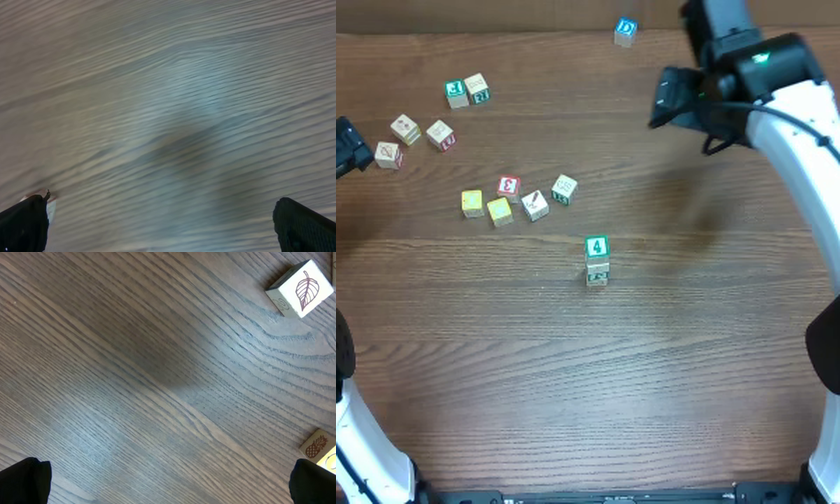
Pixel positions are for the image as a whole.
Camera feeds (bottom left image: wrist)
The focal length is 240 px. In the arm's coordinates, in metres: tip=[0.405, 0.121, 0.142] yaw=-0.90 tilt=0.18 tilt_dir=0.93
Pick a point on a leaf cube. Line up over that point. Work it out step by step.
Leaf cube: pixel (302, 289)
Where the gripper would land: (167, 380)
Error right in the image ≈ 0.100 m
Error up in the image ≈ 0.081 m
Image right, in the arm's axes = (cos(yaw), sin(yaw)) = (cos(-0.90), sin(-0.90)) = (0.622, -0.783)
Image up, in the arm's axes = (-sin(yaw), cos(yaw)) = (0.783, 0.622)
Move = error right × image right + error up × image up = 0.100 × (0.622, -0.783) + 0.081 × (0.783, 0.622) = (0.126, -0.028) m
New position = tip + move = (0.405, 0.121) + (0.126, -0.028) = (0.531, 0.093) m
Length of the move = √(0.126² + (-0.028)²) = 0.129 m
Lined up to begin with (within 0.02 m)? 0.129 ≥ 0.02, so no
